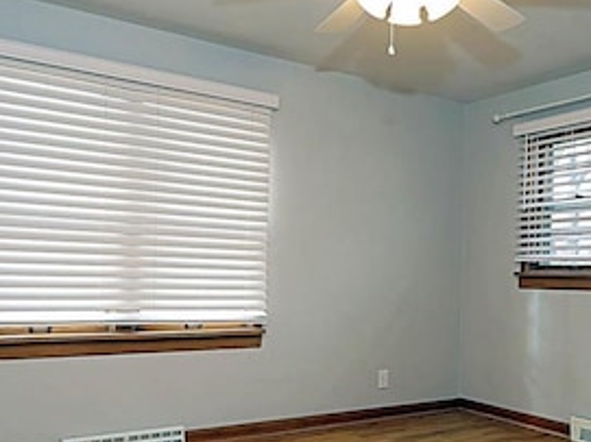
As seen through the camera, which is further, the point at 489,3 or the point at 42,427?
the point at 42,427

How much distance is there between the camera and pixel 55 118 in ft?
12.3

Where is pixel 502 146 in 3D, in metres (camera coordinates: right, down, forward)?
(1.53, -0.54, 4.90)

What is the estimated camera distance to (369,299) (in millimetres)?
4718

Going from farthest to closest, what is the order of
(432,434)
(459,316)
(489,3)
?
(459,316) → (432,434) → (489,3)

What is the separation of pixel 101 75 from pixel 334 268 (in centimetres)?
186

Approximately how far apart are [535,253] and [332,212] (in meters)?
1.43

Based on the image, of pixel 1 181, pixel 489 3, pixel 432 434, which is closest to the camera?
pixel 489 3

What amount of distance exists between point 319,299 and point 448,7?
8.07 feet

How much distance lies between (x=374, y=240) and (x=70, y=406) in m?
2.24

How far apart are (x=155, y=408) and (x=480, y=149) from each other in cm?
300

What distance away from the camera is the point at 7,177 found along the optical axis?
360 cm

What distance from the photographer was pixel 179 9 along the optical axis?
3731 mm

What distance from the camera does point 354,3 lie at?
104 inches

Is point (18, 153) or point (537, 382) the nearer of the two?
point (18, 153)

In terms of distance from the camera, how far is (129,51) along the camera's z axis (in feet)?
13.1

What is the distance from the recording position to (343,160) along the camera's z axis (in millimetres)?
4688

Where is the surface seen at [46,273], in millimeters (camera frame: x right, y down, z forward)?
(-1271, 287, 3647)

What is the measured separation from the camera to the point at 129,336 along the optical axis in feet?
12.6

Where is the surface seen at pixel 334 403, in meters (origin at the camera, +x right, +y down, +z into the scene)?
(0.28, 1.26, 4.51)

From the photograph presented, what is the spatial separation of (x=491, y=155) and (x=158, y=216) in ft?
8.22

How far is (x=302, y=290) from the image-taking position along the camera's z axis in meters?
4.44
